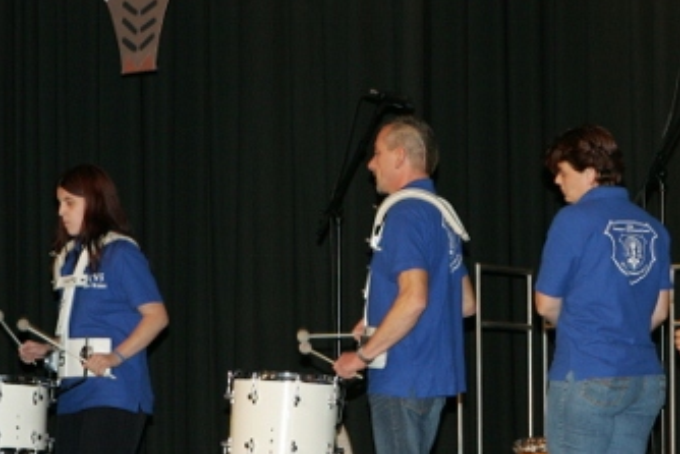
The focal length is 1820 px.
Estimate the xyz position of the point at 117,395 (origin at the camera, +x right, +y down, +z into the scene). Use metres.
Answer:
(-0.78, 0.59, 6.43)

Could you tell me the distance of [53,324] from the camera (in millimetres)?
9031

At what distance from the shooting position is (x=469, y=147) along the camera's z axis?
9.11 meters

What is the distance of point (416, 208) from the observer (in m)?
6.10

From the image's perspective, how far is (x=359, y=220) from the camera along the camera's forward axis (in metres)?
8.73

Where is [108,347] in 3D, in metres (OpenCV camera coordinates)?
(-0.81, 0.43, 6.50)

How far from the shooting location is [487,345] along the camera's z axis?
9.09m

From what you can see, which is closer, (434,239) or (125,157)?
(434,239)

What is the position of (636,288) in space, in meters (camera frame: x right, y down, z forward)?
(0.94, 0.19, 5.74)

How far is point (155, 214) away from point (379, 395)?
327cm

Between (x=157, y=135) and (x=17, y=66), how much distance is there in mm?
757

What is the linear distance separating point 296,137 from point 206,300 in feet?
3.02

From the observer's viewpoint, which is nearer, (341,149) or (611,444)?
(611,444)

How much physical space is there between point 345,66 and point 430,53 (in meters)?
0.44

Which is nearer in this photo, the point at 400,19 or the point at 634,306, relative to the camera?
the point at 634,306

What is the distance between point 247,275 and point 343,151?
776 millimetres

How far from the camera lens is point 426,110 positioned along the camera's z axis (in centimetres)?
892

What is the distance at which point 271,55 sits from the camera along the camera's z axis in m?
9.13

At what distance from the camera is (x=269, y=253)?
355 inches

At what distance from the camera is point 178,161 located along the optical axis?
919cm

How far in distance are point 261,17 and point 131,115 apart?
2.66ft
